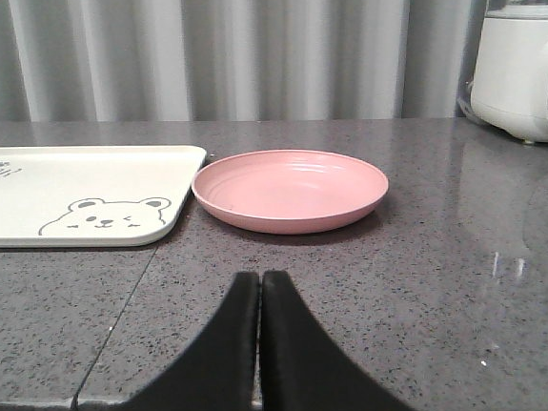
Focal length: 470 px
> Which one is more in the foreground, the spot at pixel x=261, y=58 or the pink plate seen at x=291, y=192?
The nearer one is the pink plate seen at x=291, y=192.
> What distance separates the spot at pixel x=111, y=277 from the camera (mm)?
Depth: 364 millimeters.
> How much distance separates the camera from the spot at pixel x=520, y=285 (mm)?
About 349 millimeters.
